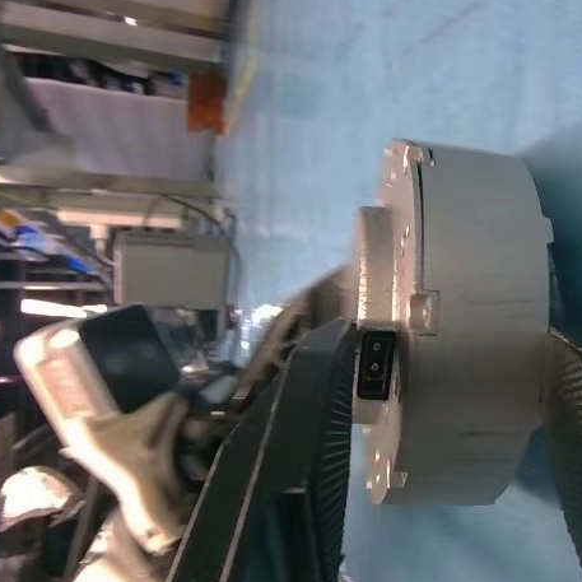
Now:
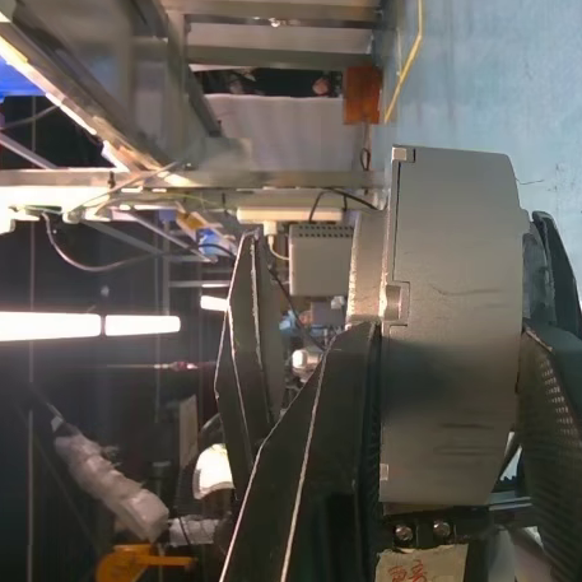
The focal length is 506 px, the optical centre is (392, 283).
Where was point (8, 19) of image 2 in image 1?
out of view
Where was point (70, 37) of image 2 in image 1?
out of view
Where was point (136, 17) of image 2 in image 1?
out of view
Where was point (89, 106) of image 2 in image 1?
out of view
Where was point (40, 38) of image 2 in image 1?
out of view
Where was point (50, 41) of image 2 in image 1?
out of view
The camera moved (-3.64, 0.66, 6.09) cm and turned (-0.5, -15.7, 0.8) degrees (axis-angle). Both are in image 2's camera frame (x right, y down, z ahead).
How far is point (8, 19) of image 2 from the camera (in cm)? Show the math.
In image 1: out of view, so can't triangulate
Depth ≈ 43.7 cm
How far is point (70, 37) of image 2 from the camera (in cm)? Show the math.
In image 1: out of view, so can't triangulate
Depth ≈ 56.3 cm
